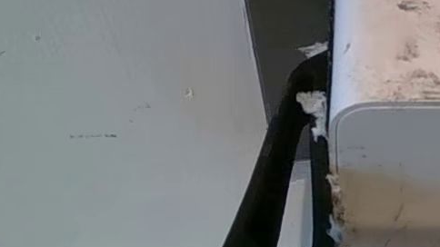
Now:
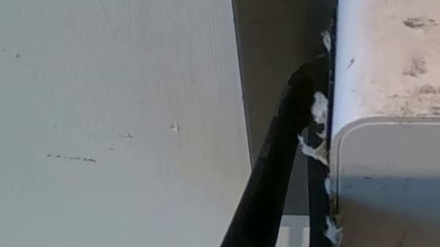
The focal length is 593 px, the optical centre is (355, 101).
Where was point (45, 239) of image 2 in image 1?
[72, 225]
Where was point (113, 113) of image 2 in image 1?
[130, 84]
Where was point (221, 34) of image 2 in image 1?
out of view
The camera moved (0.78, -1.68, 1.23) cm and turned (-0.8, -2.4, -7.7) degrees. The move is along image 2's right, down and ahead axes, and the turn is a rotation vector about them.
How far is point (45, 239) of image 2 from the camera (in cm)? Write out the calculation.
In image 1: (72, 225)
Lens distortion: small
Without the rotation = (72, 225) rotated by (0.8, 2.4, 7.7) degrees = (89, 178)
Shift in y = 178 - 239 = -61 px
Pixels from centre = 178 - 101 = 77 px
Depth = (focal length × move down - pixels from centre × move ahead) / shift = (593 × (-1.68) - 77 × 1.23) / (-61) = (-996.24 - 94.71) / (-61) = -1090.95 / (-61) = 17.9 cm
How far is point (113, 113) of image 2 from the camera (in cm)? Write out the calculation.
In image 1: (130, 84)
Lens distortion: small
Without the rotation = (130, 84) rotated by (0.8, 2.4, 7.7) degrees = (163, 48)
Shift in y = 48 - 113 = -65 px
Pixels from centre = 48 - 101 = -53 px
Depth = (focal length × move down - pixels from centre × move ahead) / shift = (593 × (-1.68) - (-53) × 1.23) / (-65) = (-996.24 - (-65.19)) / (-65) = -931.05 / (-65) = 14.3 cm
